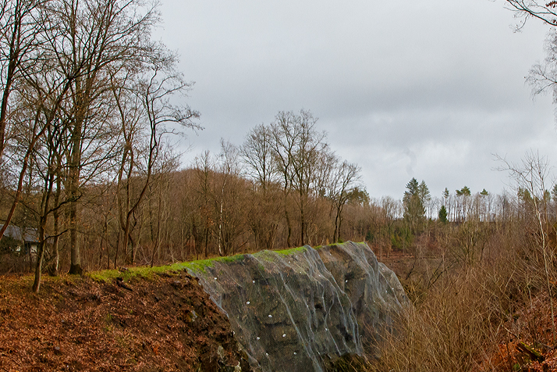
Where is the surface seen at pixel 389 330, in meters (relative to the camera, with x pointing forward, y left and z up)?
(19.87, -3.90, -5.08)

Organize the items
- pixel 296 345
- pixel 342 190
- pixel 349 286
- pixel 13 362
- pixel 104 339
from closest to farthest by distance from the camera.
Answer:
pixel 13 362, pixel 104 339, pixel 296 345, pixel 349 286, pixel 342 190

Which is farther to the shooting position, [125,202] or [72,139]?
[125,202]

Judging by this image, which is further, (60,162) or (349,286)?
(349,286)

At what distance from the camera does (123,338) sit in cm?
2204

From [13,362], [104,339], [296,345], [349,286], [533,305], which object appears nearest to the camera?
[533,305]

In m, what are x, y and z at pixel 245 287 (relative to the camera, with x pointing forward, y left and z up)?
(31.07, 1.65, -5.40)

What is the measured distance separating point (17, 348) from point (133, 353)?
4296 millimetres

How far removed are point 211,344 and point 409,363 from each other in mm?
14646

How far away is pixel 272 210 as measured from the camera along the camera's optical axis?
46.0 metres

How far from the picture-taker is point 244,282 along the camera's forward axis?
31269mm

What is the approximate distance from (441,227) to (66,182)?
55866 mm

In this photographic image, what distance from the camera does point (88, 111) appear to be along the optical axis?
21.3 meters

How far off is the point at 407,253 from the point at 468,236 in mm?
39707

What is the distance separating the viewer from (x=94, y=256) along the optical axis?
35.9 meters

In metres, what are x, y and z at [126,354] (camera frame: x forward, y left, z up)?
(21.35, 5.26, -5.98)

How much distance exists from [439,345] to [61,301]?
1450cm

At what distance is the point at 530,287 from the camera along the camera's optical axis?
14.5 meters

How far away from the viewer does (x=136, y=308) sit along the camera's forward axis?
24.1 meters

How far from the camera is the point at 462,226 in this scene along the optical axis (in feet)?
110

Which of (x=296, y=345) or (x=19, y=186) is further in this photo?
(x=296, y=345)

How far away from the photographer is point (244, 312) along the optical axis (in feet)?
98.6

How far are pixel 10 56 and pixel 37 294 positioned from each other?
801 cm
